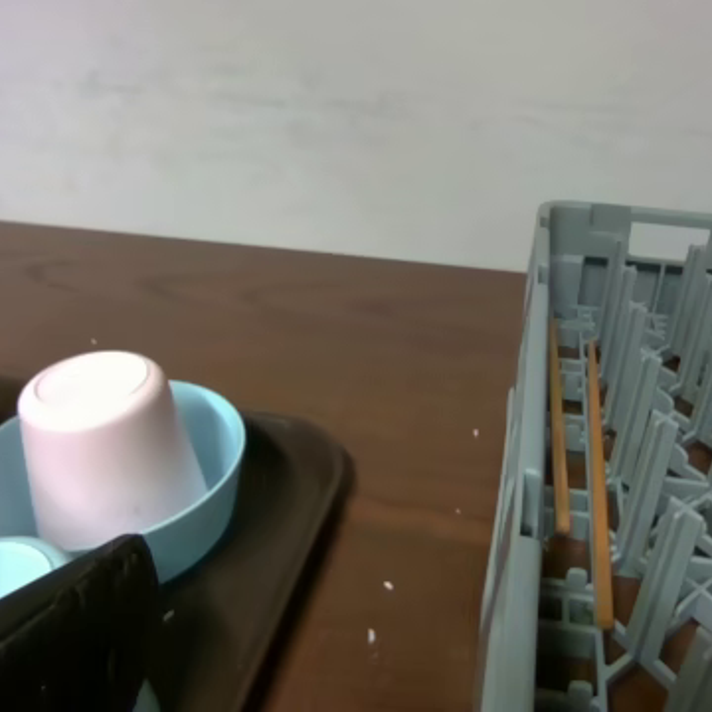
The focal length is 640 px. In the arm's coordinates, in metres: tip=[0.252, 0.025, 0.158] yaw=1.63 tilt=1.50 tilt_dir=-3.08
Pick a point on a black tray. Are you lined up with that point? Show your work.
Black tray: at (232, 600)
Where the gripper would land, going straight down: below the image
Offset right in the image ~ -0.094 m
Offset up in the image ~ 0.126 m
Image right, in the arm's axes = (cos(yaw), sin(yaw)) = (cos(1.63), sin(1.63)) = (-0.059, 0.998)
Image up, in the arm's axes = (-sin(yaw), cos(yaw)) = (-0.998, -0.059)
Move = offset right * image right + offset up * image up = -0.094 * (-0.059, 0.998) + 0.126 * (-0.998, -0.059) = (-0.120, -0.101) m
New position = tip + move = (0.252, 0.025) + (-0.120, -0.101) = (0.132, -0.076) m
Length of the move = sqrt((-0.120)**2 + (-0.101)**2) = 0.157 m
Lined up (within 0.02 m)? 0.157 >= 0.02, so no
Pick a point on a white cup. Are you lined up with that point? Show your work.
White cup: at (109, 455)
Where the gripper would land, going straight down: below the image
Offset right in the image ~ -0.134 m
Offset up in the image ~ 0.133 m
Image right, in the arm's axes = (cos(yaw), sin(yaw)) = (cos(1.63), sin(1.63)) = (-0.059, 0.998)
Image up, in the arm's axes = (-sin(yaw), cos(yaw)) = (-0.998, -0.059)
Move = offset right * image right + offset up * image up = -0.134 * (-0.059, 0.998) + 0.133 * (-0.998, -0.059) = (-0.125, -0.142) m
New position = tip + move = (0.252, 0.025) + (-0.125, -0.142) = (0.127, -0.117) m
Length of the move = sqrt((-0.125)**2 + (-0.142)**2) = 0.189 m
Lined up (within 0.02 m)? 0.189 >= 0.02, so no
